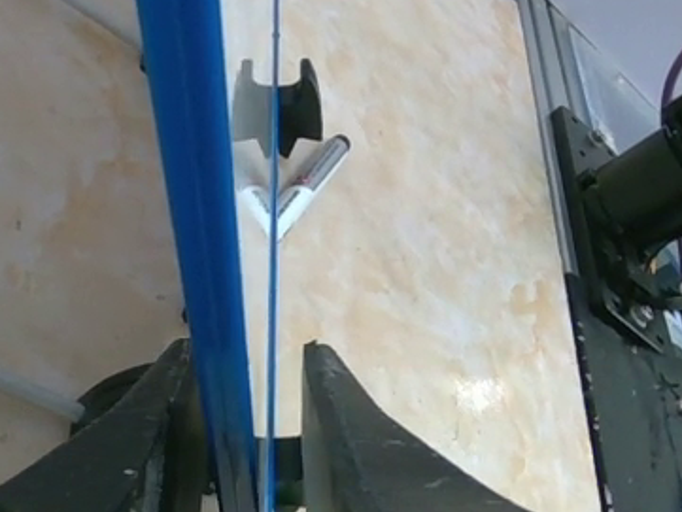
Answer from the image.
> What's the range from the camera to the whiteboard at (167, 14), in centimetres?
Roughly 5.9 centimetres.
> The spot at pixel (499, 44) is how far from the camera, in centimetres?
Roughly 61.7 centimetres from the viewpoint.
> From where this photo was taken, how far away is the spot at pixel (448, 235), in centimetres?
The depth is 39.8 centimetres.
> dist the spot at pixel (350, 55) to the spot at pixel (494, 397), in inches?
Around 7.4 inches, point to point.
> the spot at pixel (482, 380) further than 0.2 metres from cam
Yes.
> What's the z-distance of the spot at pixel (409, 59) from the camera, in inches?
It's about 18.8 inches away.
